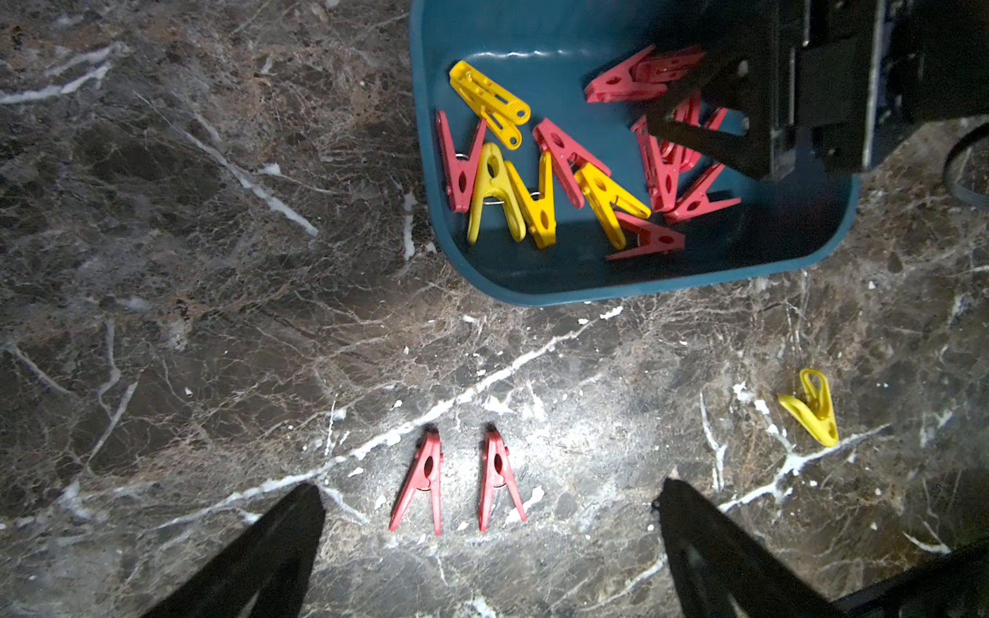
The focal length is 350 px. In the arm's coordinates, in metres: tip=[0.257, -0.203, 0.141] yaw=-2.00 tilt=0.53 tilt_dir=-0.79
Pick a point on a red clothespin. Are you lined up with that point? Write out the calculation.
Red clothespin: pixel (424, 477)
Spot straight below the gripper: (445, 391)
Error right in the picture ≈ -0.015 m
Error up in the picture ≈ -0.045 m
Picture right, in the arm's axes = (cos(yaw), sin(yaw)) = (cos(-2.00), sin(-2.00)) = (-0.416, -0.909)
Picture up, in the arm's axes = (-sin(yaw), cos(yaw)) = (0.909, -0.416)
Move = error right × picture right + error up × picture up = -0.015 × (-0.416, -0.909) + (-0.045) × (0.909, -0.416) = (-0.035, 0.032) m
New position = tip + move = (0.257, -0.203) + (-0.035, 0.032) = (0.222, -0.171) m
Distance to move = √((-0.035)² + 0.032²) = 0.047 m
Lined up (within 0.02 m)? 0.047 ≥ 0.02, so no
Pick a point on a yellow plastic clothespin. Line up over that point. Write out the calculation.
Yellow plastic clothespin: pixel (815, 413)
Spot straight below the gripper: (445, 391)
Error right in the picture ≈ 0.280 m
Error up in the picture ≈ -0.028 m
Picture right, in the arm's axes = (cos(yaw), sin(yaw)) = (cos(-2.00), sin(-2.00)) = (-0.416, -0.909)
Picture up, in the arm's axes = (-sin(yaw), cos(yaw)) = (0.909, -0.416)
Move = error right × picture right + error up × picture up = 0.280 × (-0.416, -0.909) + (-0.028) × (0.909, -0.416) = (-0.142, -0.243) m
New position = tip + move = (0.257, -0.203) + (-0.142, -0.243) = (0.115, -0.446) m
Distance to move = √((-0.142)² + (-0.243)²) = 0.281 m
Lined up already (within 0.02 m)? 0.281 ≥ 0.02, so no
